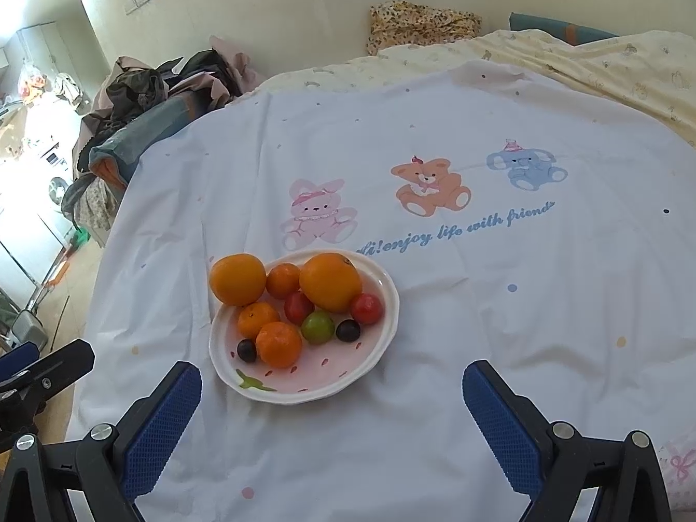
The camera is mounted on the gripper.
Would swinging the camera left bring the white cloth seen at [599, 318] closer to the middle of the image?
no
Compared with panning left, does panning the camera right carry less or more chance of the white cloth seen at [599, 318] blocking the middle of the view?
more
